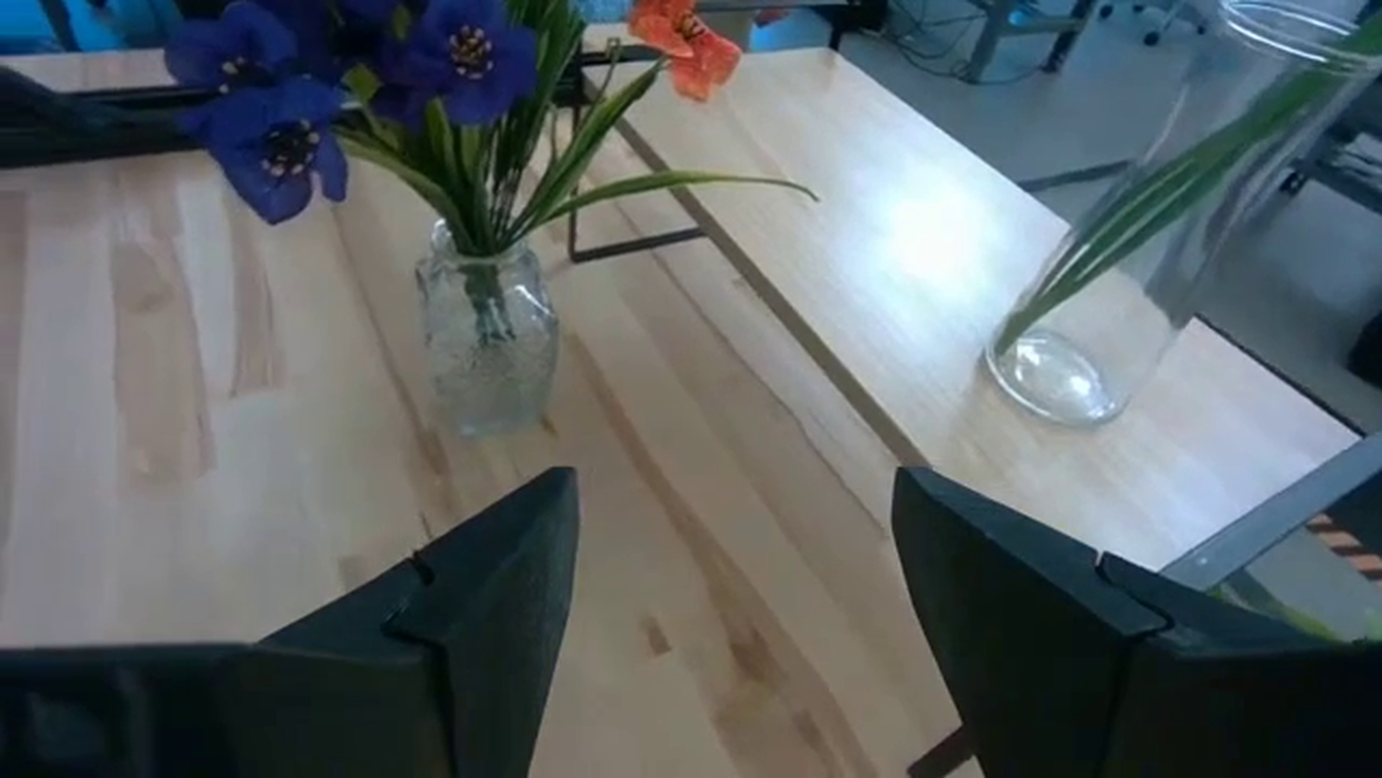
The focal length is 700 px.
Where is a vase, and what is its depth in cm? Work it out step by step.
Position in the image: (491, 333)
Opposite edges: (423, 335), (553, 314)
Apparent size = √((553 − 423)² + (335 − 314)²) = 132 px
Real size ≈ 6.5 cm
Depth = focal length × real size / apparent size = 700 × 6.5 / 132 = 34.5 cm
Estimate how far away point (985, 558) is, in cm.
7.9
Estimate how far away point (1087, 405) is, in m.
0.280
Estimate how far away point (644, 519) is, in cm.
38.6
